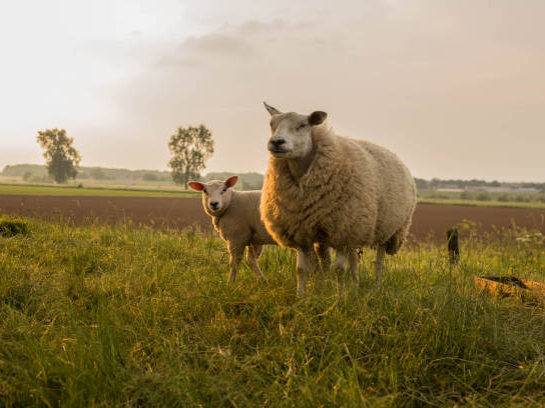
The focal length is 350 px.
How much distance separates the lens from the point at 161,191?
7599 cm

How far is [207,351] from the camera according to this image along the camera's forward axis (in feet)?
9.23

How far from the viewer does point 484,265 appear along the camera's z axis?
6.69 meters

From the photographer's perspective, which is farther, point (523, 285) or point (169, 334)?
point (523, 285)

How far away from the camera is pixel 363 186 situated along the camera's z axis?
4294 mm

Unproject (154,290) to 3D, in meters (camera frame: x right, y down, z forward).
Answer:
(-1.47, 1.09, 4.46)

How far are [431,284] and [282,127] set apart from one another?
3.08m

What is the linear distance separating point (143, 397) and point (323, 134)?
11.0 feet

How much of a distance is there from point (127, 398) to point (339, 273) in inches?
98.2

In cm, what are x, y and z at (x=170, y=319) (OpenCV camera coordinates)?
(-99, 113, 346)

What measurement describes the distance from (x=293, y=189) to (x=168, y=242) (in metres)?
4.73

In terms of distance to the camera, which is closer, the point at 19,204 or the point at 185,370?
the point at 185,370

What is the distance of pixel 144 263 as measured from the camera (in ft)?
18.2

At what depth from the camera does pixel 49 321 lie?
12.0 feet

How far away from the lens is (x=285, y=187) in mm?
4314

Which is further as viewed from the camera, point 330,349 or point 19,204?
point 19,204

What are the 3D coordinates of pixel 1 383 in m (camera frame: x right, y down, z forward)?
(-1.86, 1.24, 2.46)

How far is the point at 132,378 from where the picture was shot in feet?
8.01

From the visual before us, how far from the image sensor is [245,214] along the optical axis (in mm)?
5876

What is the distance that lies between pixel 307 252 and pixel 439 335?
189 cm

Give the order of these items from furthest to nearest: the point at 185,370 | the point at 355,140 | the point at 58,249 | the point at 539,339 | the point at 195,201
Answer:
the point at 195,201, the point at 58,249, the point at 355,140, the point at 539,339, the point at 185,370

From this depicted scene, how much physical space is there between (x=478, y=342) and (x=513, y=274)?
13.5ft

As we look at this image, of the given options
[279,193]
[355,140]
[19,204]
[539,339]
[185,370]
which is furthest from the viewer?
[19,204]
